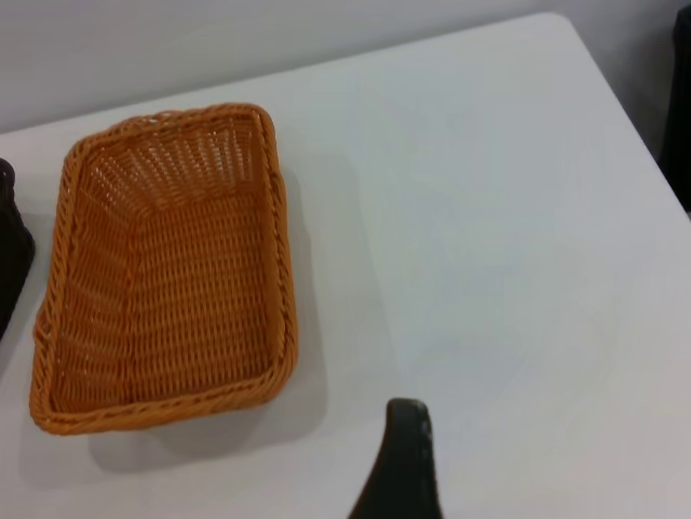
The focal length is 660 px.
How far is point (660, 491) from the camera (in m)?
0.444
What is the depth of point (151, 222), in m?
0.648
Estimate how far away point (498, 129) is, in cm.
64.7
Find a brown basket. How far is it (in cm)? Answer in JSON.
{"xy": [161, 265], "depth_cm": 61.6}
